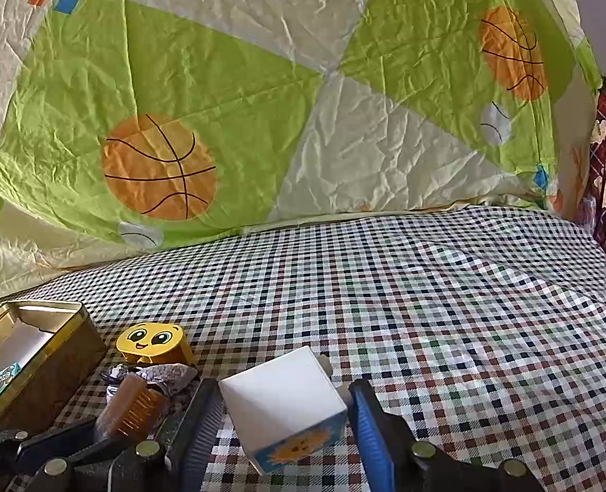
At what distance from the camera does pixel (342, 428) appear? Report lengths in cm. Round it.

10 cm

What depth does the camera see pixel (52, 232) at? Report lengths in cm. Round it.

41 cm

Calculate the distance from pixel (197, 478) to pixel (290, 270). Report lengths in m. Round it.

0.28 m

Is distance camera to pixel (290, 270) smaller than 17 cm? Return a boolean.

false

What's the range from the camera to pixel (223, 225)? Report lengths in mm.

437 mm

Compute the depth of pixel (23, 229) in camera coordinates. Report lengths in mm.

393 mm

